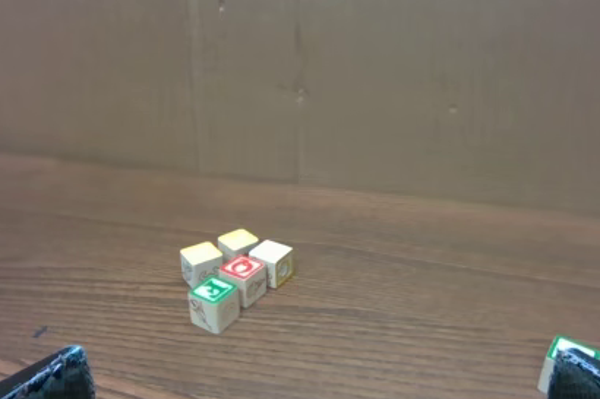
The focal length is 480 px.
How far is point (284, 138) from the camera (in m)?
0.640
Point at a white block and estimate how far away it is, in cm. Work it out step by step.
Location: (215, 295)
Edge pixels: (214, 278), (214, 332)
Size in pixels = 332 − 278 = 54 px
Real size ≈ 4.3 cm
Depth = focal length × real size / size in pixels = 480 × 4.3 / 54 = 38.2 cm
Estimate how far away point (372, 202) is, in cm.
60.6
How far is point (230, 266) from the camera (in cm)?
41.1
